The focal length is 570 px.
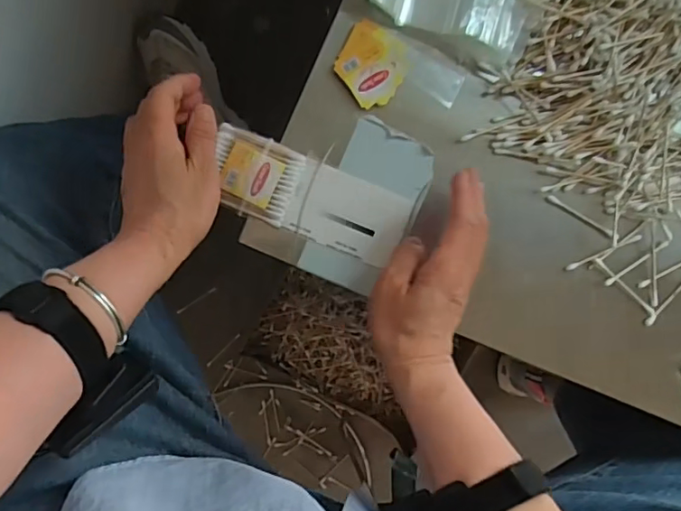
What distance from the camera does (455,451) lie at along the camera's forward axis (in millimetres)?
352

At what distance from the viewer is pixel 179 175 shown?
37.7 cm

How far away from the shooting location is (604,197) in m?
0.48

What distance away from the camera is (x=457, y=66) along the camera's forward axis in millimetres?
477

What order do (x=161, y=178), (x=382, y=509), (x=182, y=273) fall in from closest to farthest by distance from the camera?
(x=161, y=178) < (x=382, y=509) < (x=182, y=273)

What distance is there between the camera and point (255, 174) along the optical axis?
1.470 ft

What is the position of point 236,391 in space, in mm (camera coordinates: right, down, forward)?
(-166, 216, 898)

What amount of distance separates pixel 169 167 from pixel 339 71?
16.9 centimetres

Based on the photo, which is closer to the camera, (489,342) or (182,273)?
(489,342)

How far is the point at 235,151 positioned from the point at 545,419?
0.69m

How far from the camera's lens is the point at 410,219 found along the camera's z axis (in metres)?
0.47

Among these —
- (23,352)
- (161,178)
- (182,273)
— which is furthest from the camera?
(182,273)

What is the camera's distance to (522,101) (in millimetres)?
481

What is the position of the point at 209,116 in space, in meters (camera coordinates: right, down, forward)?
(-0.096, -0.102, 0.411)

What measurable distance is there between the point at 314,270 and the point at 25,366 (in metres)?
0.23

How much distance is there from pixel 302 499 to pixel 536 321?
26.1cm

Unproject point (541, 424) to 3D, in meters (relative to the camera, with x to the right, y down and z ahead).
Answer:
(0.317, 0.267, 0.892)

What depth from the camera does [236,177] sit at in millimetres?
446

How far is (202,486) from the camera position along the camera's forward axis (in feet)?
1.22

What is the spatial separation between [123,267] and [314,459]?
64.0 cm

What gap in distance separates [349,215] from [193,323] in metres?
0.51

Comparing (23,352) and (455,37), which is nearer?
(23,352)

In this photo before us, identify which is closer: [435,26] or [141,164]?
[141,164]
